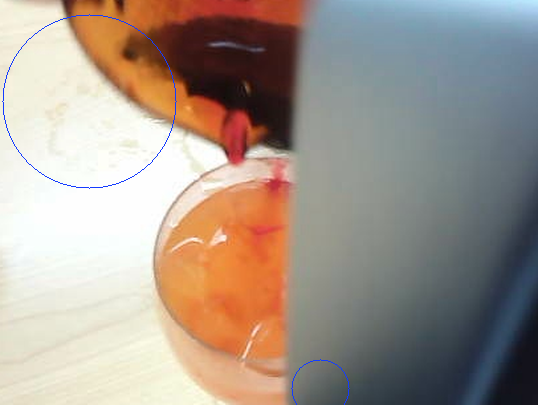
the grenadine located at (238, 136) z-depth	0.129 metres.
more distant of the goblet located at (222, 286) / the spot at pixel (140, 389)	The spot at pixel (140, 389).
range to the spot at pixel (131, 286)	0.378 metres.
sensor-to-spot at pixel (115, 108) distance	0.438 metres.
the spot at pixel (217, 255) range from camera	0.188 metres.
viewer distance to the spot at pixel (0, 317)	0.372 metres.
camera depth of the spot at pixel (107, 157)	0.420 metres.
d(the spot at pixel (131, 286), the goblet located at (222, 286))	0.207 metres.
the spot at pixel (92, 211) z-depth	0.402 metres.
